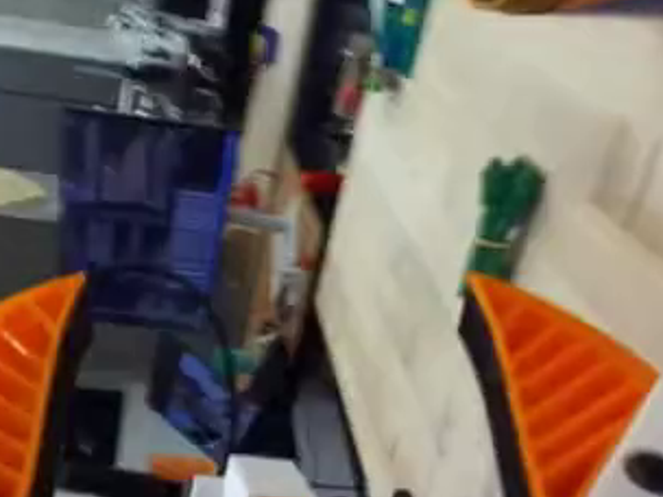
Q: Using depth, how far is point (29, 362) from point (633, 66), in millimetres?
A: Best guess: 337 millimetres.
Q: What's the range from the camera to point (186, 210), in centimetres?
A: Looks like 128.0 centimetres.
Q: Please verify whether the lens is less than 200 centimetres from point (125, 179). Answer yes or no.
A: yes
